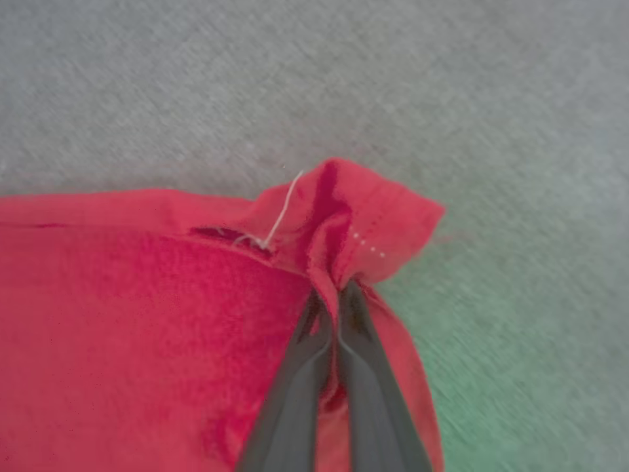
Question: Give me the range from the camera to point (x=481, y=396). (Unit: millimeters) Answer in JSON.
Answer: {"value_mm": 107}

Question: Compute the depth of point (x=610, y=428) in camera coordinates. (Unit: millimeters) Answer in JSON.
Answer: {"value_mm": 107}

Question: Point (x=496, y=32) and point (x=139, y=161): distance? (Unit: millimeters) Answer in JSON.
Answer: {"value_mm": 129}

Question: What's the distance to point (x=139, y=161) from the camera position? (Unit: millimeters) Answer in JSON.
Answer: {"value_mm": 107}

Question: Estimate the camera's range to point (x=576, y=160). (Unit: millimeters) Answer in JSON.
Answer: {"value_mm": 106}

